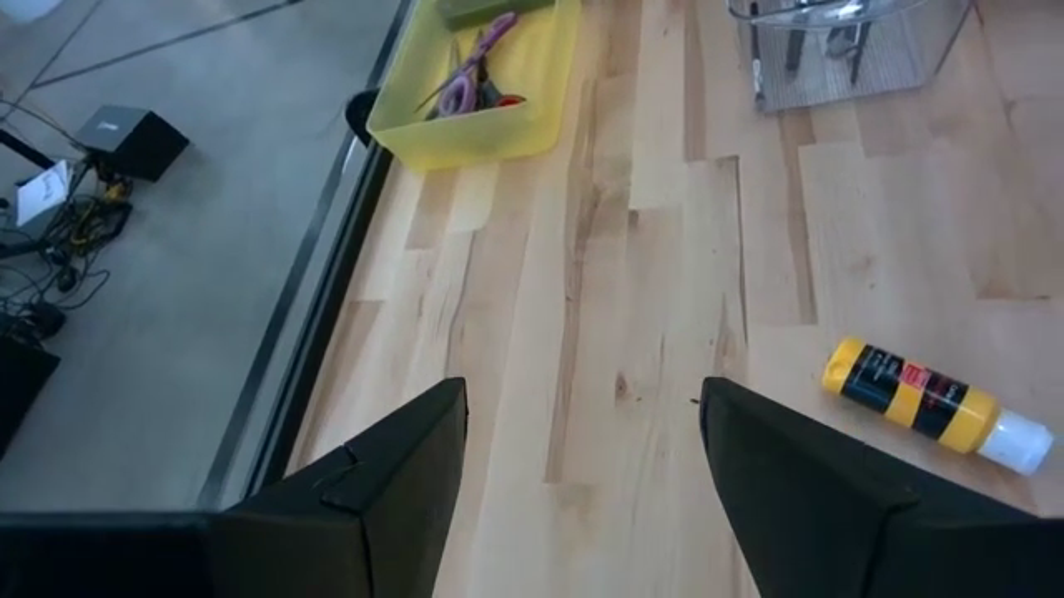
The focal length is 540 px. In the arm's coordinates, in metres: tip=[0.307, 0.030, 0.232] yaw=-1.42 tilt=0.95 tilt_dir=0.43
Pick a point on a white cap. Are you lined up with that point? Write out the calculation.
White cap: pixel (1018, 442)
Where the gripper would land if lowered vertically: (708, 548)
Offset right in the picture ≈ 0.155 m
Offset up in the picture ≈ 0.037 m
Picture right, in the arm's axes = (cos(yaw), sin(yaw)) = (cos(-1.42), sin(-1.42)) = (0.150, -0.989)
Picture up, in the arm's axes = (-sin(yaw), cos(yaw)) = (0.989, 0.150)
Move = offset right × picture right + offset up × picture up = 0.155 × (0.150, -0.989) + 0.037 × (0.989, 0.150) = (0.060, -0.148) m
Target = tip + move = (0.307, 0.030) + (0.060, -0.148) = (0.367, -0.118) m
Length of the move = √(0.060² + (-0.148)²) = 0.160 m
Lined up (within 0.02 m)? 0.160 ≥ 0.02, so no
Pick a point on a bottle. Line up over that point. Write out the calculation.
Bottle: pixel (925, 401)
Where the gripper would land if lowered vertically: (708, 548)
Offset right in the picture ≈ 0.123 m
Offset up in the picture ≈ 0.061 m
Picture right, in the arm's axes = (cos(yaw), sin(yaw)) = (cos(-1.42), sin(-1.42)) = (0.150, -0.989)
Picture up, in the arm's axes = (-sin(yaw), cos(yaw)) = (0.989, 0.150)
Move = offset right × picture right + offset up × picture up = 0.123 × (0.150, -0.989) + 0.061 × (0.989, 0.150) = (0.079, -0.112) m
Target = tip + move = (0.307, 0.030) + (0.079, -0.112) = (0.386, -0.082) m
Length of the move = √(0.079² + (-0.112)²) = 0.137 m
Lined up to begin with (within 0.02 m)? 0.137 ≥ 0.02, so no
